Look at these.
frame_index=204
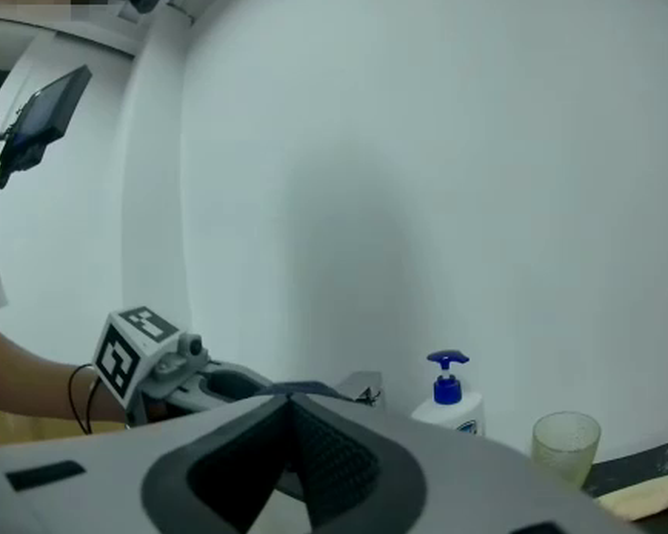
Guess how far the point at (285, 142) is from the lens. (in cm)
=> 47.7
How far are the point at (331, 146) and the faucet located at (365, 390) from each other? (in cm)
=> 41.1
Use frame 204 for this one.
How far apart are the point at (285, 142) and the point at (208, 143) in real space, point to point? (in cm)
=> 34.8
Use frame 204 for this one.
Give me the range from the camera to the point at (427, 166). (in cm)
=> 34.4
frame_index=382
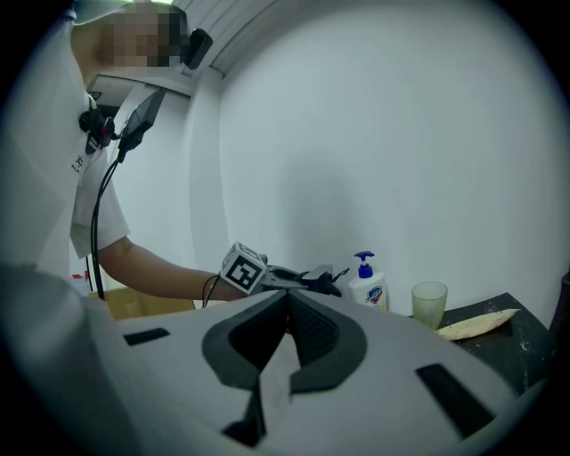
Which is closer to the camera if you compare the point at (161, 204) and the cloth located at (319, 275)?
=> cloth located at (319, 275)
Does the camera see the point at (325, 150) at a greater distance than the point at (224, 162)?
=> no
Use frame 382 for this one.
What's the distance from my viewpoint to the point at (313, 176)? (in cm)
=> 42.2
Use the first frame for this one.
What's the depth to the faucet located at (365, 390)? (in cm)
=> 26.5
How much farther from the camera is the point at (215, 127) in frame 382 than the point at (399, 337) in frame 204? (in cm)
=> 46.8
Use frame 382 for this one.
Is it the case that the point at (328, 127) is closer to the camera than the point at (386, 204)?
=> no
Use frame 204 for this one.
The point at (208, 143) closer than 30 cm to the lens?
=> no
